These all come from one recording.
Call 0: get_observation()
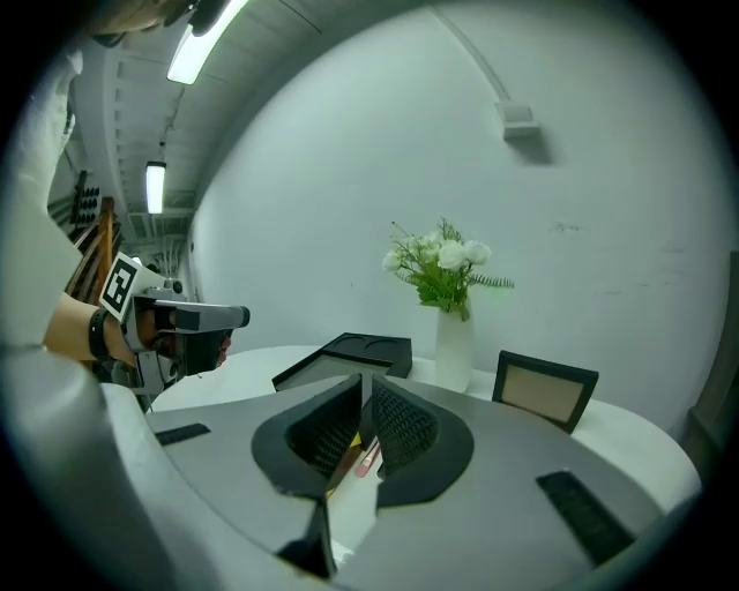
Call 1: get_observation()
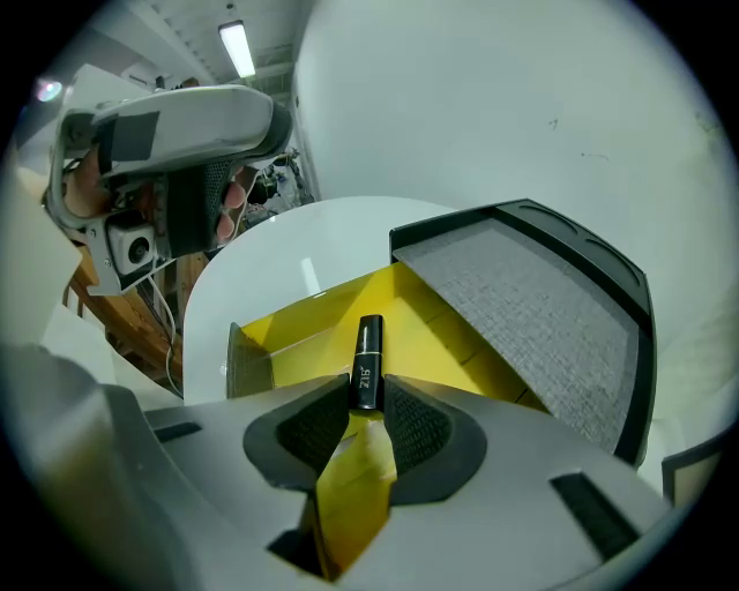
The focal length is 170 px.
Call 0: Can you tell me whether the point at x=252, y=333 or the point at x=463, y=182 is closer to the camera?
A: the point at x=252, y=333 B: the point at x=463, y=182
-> B
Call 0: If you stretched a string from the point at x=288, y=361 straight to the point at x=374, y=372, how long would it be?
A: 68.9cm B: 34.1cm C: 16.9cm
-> B
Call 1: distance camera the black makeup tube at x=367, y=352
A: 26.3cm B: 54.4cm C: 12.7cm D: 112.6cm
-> C
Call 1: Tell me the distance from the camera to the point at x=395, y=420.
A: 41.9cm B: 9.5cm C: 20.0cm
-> B
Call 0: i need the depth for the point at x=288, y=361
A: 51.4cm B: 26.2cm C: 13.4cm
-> A
